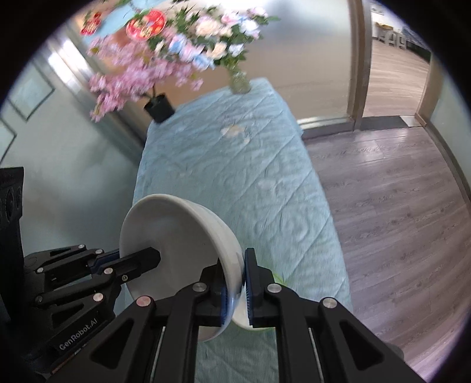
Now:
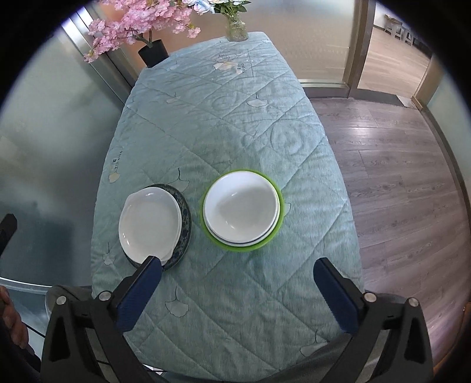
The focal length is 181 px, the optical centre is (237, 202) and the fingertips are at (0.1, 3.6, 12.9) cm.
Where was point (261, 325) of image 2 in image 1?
[273, 374]
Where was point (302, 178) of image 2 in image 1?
[307, 265]
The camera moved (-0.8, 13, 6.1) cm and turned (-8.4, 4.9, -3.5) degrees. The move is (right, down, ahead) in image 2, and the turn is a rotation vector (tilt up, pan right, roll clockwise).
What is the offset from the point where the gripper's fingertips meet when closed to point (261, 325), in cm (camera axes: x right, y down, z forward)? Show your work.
Same point in image 1: (273, 374)
Lens distortion: too large to triangulate
Depth by eye ≈ 24.3 cm
Right of the camera ≈ 4.0 cm
Down from the camera ≈ 20.0 cm
From the fingertips = (right, down, depth) - fingertips = (4.0, 20.0, 24.3) - (0.1, 3.6, 12.9) = (3.9, 16.4, 11.4) cm
If I closed now, would that point be between the fingertips? no
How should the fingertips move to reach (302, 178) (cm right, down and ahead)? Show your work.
Same point in image 1: (307, 265)
Lens distortion: too large to triangulate
Depth by eye ≈ 31.0 cm
Right of the camera ≈ 11.7 cm
Down from the camera ≈ -4.3 cm
From the fingertips = (right, down, depth) - fingertips = (11.7, -4.3, 31.0) - (0.1, 3.6, 12.9) = (11.6, -7.9, 18.1) cm
If I closed now, would that point be between the fingertips? no
